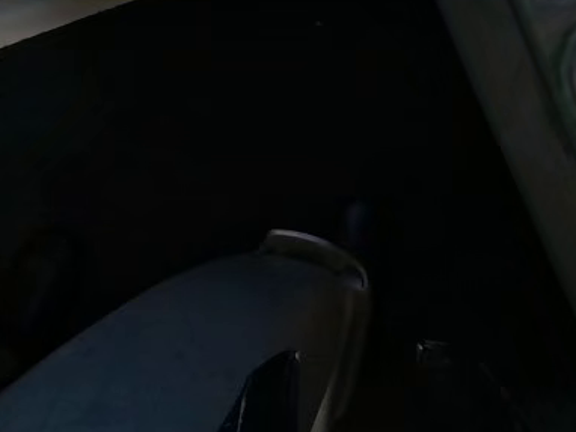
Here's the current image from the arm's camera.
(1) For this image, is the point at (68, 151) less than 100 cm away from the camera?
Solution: Yes.
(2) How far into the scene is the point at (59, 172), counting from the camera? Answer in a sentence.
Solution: I'd say 66.1 cm.
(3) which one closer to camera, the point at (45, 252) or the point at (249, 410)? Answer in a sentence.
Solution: The point at (249, 410) is closest.
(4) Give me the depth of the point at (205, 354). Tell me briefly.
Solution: Estimated at 12.9 cm.
